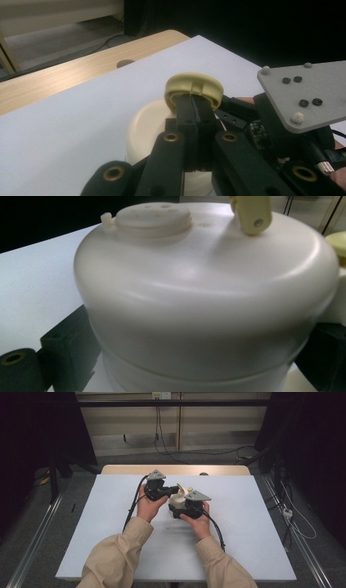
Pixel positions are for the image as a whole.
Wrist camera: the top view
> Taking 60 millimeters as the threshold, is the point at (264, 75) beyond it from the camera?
Yes
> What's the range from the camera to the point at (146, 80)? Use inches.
About 13.4 inches
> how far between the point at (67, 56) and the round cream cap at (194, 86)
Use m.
About 1.595 meters
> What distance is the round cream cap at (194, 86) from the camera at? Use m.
About 0.107 meters
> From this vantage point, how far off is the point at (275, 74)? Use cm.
About 12.1 centimeters
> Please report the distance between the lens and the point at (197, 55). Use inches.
About 17.3 inches
